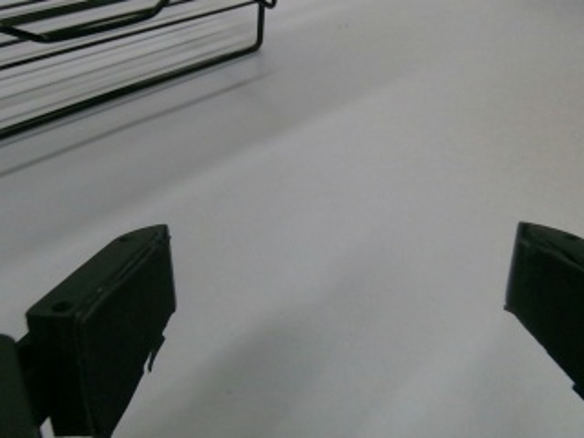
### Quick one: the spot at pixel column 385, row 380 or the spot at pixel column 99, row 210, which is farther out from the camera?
The spot at pixel column 99, row 210.

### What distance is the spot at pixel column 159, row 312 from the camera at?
8.9 cm.

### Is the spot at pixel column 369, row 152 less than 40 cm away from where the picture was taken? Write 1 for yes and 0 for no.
1

